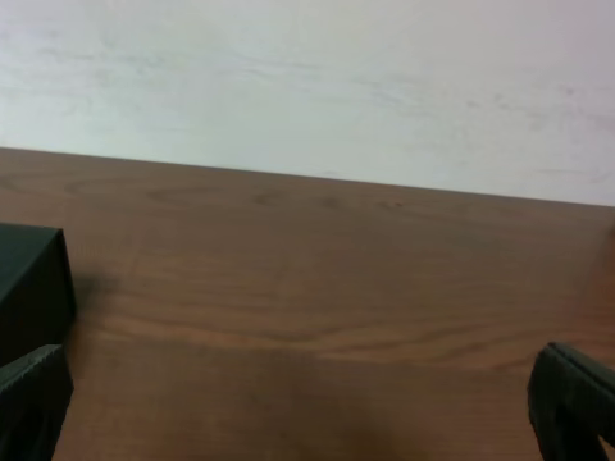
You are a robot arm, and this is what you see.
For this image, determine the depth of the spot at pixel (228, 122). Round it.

I'd say 58 cm.

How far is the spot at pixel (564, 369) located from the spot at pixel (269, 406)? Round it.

I get 23 cm.

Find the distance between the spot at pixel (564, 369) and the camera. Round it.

The camera is 8 cm from the spot at pixel (564, 369).

